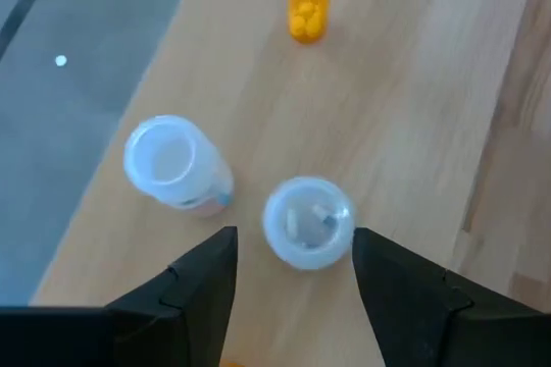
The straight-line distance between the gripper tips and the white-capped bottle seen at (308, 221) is 6.0 cm.
